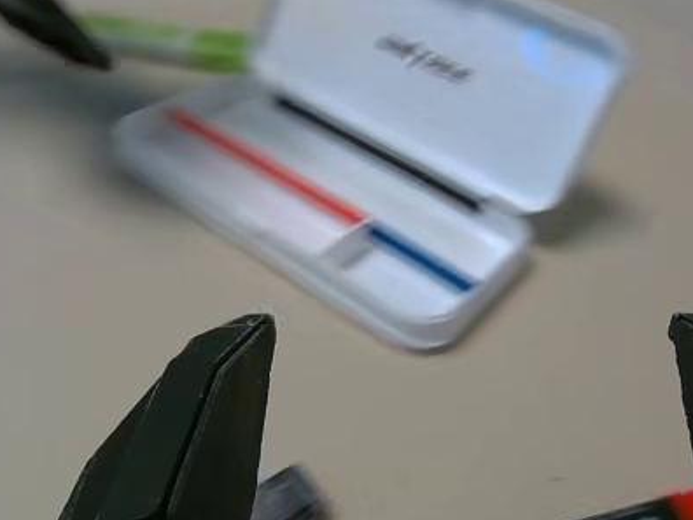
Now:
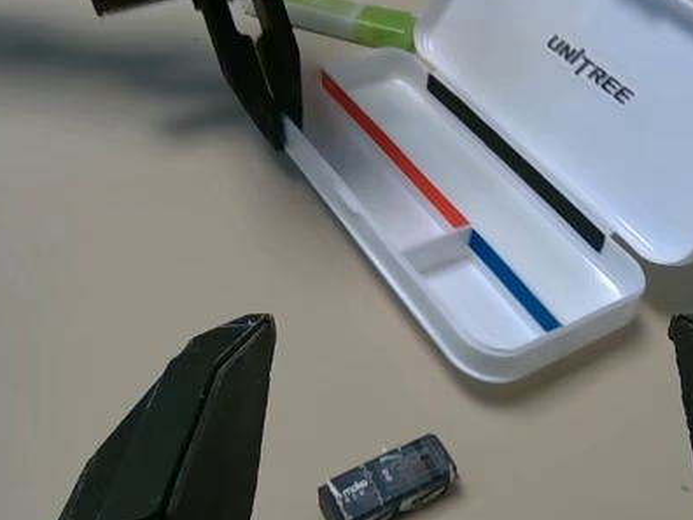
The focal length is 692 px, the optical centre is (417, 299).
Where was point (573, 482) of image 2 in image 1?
[445, 491]
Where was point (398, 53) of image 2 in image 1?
[238, 77]
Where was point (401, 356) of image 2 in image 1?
hidden
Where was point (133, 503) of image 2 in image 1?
on the gripper
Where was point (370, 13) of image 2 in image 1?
[201, 38]
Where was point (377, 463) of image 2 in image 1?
hidden
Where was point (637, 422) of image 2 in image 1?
[503, 421]
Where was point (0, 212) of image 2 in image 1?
out of view
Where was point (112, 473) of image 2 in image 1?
on the gripper
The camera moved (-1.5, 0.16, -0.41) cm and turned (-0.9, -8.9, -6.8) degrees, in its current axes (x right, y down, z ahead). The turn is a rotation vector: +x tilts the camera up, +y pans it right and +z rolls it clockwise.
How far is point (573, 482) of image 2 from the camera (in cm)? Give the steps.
In image 1: (445, 491)
Lens distortion: small
Corrected for the turn = (445, 491) rotated by (0.9, 8.9, 6.8) degrees = (531, 491)
Parallax in x = 531 - 573 = -42 px
Pixels from centre = 531 - 417 = 114 px
Depth = (focal length * move right - pixels from centre * move ahead) / parallax = (692 * (-1.5) - 114 * (-0.41)) / (-42) = (-1038 - (-46.74)) / (-42) = -991.26 / (-42) = 23.6 cm
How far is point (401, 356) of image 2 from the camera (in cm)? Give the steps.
In image 1: hidden, so can't triangulate
Estimated depth ~ 25.6 cm
